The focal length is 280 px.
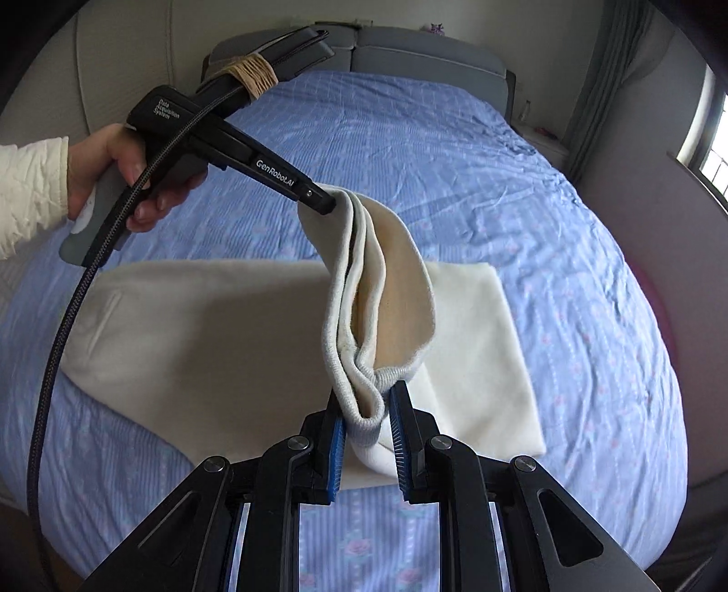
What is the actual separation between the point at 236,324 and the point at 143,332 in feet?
0.437

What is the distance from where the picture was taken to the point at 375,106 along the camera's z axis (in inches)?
32.79

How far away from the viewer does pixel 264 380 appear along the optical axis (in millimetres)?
259

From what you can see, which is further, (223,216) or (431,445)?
(223,216)

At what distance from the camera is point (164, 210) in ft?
0.464

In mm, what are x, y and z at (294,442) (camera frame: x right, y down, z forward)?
(-22, 39, 77)

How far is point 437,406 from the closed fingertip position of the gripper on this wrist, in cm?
16.6

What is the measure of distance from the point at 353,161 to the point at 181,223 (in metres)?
0.362

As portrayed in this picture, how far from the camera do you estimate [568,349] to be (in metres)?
0.323

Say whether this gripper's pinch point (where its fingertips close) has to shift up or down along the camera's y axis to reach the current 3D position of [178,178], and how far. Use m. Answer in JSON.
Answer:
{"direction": "up", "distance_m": 0.117}

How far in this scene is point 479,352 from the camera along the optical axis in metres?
0.311

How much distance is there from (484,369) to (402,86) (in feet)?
4.102

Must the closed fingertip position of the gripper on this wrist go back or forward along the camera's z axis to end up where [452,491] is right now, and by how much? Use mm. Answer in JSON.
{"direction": "back", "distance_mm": 72}

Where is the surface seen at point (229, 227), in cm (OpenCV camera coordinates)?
(-21.6, -13.4, 38.7)

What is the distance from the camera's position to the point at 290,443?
3.01 inches

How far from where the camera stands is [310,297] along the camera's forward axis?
0.311 metres

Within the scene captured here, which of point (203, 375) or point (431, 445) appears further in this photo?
point (203, 375)

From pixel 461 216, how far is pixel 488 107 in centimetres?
117.0

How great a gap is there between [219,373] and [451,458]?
257 millimetres

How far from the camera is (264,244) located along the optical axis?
373 mm

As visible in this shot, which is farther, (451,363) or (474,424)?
(451,363)

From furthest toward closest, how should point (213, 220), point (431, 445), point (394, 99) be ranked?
point (394, 99), point (213, 220), point (431, 445)

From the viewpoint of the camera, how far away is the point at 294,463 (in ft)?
0.228

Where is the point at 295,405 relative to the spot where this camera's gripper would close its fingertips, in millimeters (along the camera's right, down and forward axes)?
(-68, 51, 120)

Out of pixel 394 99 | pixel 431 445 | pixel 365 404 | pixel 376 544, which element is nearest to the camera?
pixel 431 445

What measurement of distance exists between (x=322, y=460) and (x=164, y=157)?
0.154m

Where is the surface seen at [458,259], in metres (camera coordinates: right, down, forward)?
(0.135, -0.079, 0.395)
